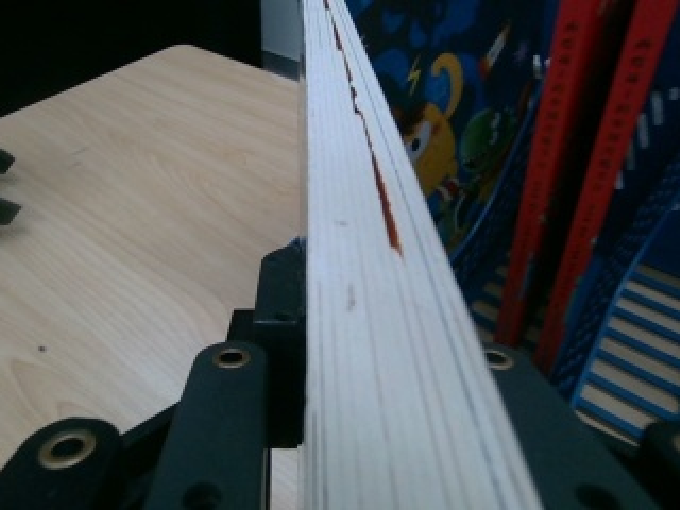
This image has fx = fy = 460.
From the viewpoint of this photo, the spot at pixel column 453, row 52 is 28.6 centimeters away.
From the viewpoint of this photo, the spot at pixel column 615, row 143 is 19.6 centimeters away.
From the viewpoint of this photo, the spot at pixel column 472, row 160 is 34.9 centimeters away.
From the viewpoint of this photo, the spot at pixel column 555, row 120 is 20.6 centimeters away.
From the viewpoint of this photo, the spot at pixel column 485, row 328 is 34.9 centimeters away.
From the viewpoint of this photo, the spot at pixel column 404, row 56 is 25.6 centimeters away.
